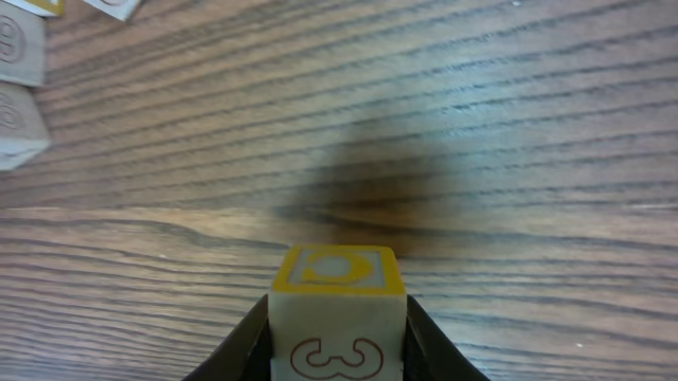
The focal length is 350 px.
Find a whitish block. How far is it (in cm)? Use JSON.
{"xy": [337, 297], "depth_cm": 7.3}
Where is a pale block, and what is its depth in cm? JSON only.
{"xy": [22, 25], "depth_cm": 14.2}
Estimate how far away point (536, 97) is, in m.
0.12
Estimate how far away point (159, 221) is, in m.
0.15
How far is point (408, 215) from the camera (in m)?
0.13
